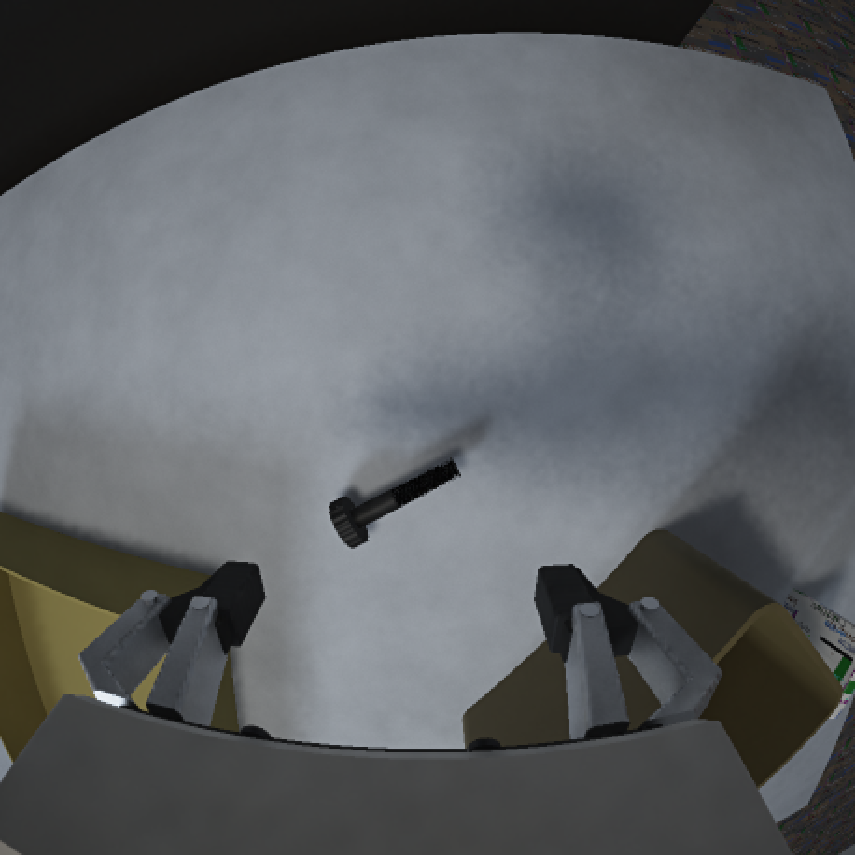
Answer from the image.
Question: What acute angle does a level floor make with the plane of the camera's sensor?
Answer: ~5 degrees

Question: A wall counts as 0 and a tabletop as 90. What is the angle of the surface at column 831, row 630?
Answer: ~0 degrees

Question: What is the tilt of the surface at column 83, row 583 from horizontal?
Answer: ~90 degrees

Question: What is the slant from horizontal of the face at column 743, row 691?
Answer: ~90 degrees

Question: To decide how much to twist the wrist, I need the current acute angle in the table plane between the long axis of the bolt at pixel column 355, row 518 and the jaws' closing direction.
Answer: ~28 degrees

